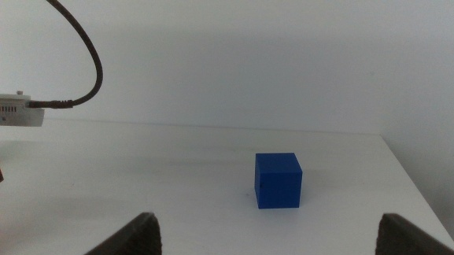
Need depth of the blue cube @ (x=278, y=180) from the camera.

Estimated at 41 cm.

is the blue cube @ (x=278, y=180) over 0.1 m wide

nope

